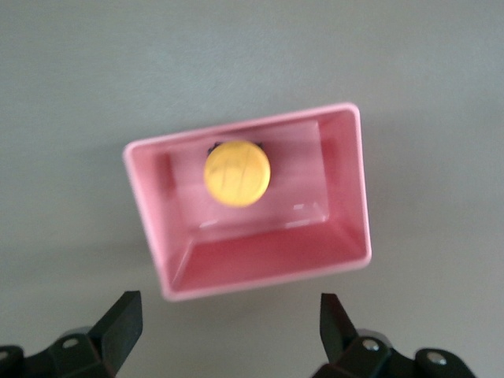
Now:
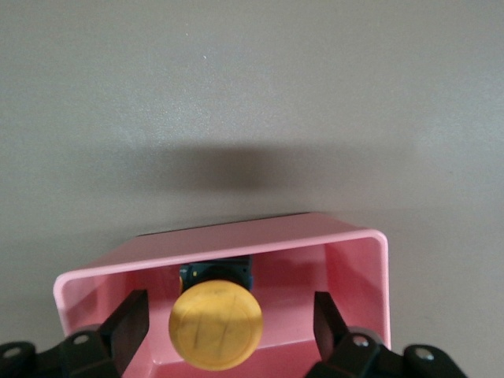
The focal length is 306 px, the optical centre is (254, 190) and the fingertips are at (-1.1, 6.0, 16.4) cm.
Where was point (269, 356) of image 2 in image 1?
[282, 235]
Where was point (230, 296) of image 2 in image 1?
[245, 148]
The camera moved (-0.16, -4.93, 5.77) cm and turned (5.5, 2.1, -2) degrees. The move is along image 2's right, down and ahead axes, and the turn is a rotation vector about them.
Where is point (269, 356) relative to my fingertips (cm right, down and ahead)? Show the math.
Same point in image 1: (282, 235)
Lens distortion: small
Corrected for the turn = (282, 235) rotated by (-5.5, -2.1, 2) degrees = (269, 266)
Parallax in y = 266 - 356 = -90 px
Pixels from centre = 266 - 190 = 76 px
Depth = (focal length * move down - pixels from centre * move ahead) / parallax = (306 * (-4.93) - 76 * 5.77) / (-90) = (-1508.58 - 438.52) / (-90) = -1947.1 / (-90) = 21.6 cm
Right of the camera = (x - centre x) * depth / focal length = (269 - 254) * 21.6 / 306 = 1.1 cm
Down from the camera = (y - centre y) * depth / focal length = (356 - 190) * 21.6 / 306 = 11.7 cm
Offset = (right, down, depth) - fingertips = (1.1, 11.7, 21.6) - (-1.1, 6.0, 16.4) = (2.2, 5.7, 5.2) cm
Between the fingers? no
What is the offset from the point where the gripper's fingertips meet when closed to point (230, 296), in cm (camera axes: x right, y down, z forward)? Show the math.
Same point in image 1: (245, 148)
Lens distortion: small
Corrected for the turn = (245, 148) rotated by (-5.5, -2.1, 2) degrees = (235, 177)
Parallax in y = 177 - 296 = -119 px
Pixels from centre = 177 - 190 = -13 px
Depth = (focal length * move down - pixels from centre * move ahead) / parallax = (306 * (-4.93) - (-13) * 5.77) / (-119) = (-1508.58 - (-75.01)) / (-119) = -1433.57 / (-119) = 12.0 cm
Right of the camera = (x - centre x) * depth / focal length = (230 - 254) * 12.0 / 306 = -0.9 cm
Down from the camera = (y - centre y) * depth / focal length = (296 - 190) * 12.0 / 306 = 4.2 cm
Offset = (right, down, depth) - fingertips = (-0.9, 4.2, 12.0) - (-1.1, 6.0, 16.4) = (0.2, -1.8, -4.4) cm
Between the fingers? no
